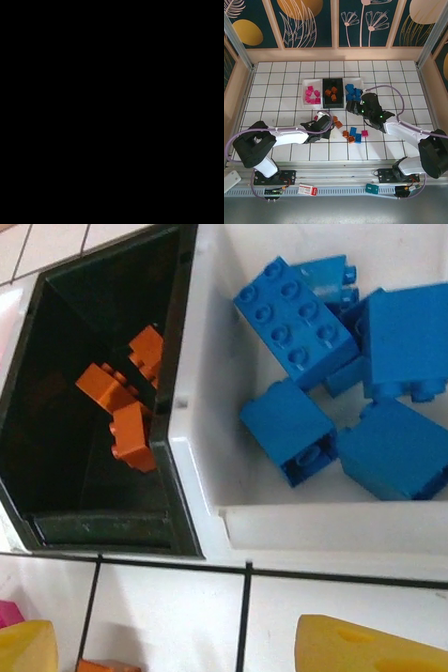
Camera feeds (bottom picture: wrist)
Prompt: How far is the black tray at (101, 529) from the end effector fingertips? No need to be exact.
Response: About 6 inches.

